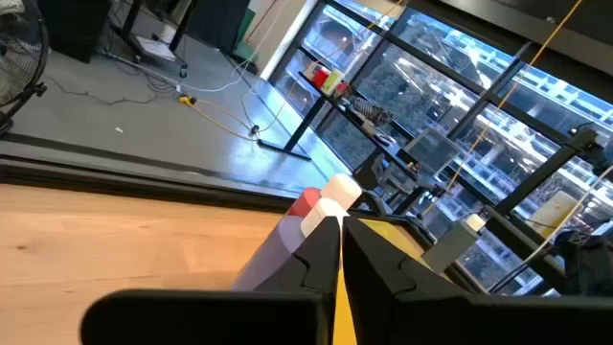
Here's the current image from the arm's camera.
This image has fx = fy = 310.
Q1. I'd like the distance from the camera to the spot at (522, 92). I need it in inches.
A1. Around 123.0 inches

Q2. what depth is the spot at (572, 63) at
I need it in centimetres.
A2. Around 286.1 centimetres

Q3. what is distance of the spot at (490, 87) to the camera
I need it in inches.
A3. Around 130.1 inches

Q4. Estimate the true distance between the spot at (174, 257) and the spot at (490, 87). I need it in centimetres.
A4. Around 379.7 centimetres

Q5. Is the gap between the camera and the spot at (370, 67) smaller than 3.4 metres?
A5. No

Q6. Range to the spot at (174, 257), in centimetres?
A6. Around 29.7 centimetres

